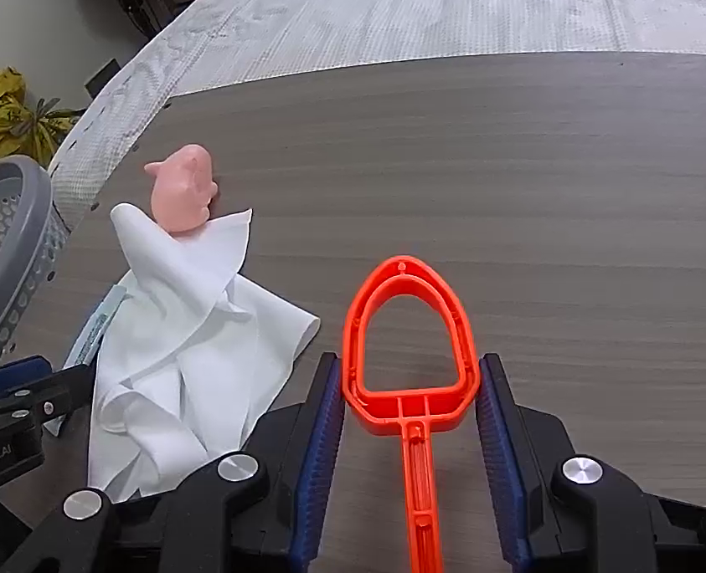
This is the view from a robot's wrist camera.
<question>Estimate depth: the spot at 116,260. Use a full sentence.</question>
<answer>The range from the camera to the spot at 116,260 is 0.277 m.</answer>
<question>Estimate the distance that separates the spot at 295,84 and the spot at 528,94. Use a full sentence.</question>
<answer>Going straight from the spot at 295,84 to the spot at 528,94 covers 0.156 m.</answer>
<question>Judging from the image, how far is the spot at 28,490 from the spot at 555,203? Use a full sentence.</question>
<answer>The spot at 555,203 lies at a distance from the spot at 28,490 of about 0.276 m.</answer>
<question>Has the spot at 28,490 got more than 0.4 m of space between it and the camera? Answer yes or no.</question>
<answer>No.</answer>
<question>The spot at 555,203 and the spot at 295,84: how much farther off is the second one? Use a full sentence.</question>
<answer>From the camera, the spot at 295,84 is more distant than the spot at 555,203 by 0.125 m.</answer>
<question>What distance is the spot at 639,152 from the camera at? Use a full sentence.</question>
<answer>The spot at 639,152 appears at a camera distance of 0.195 m.</answer>
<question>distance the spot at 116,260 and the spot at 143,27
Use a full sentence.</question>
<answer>As the crow flies, the spot at 116,260 to the spot at 143,27 is 1.504 m.</answer>
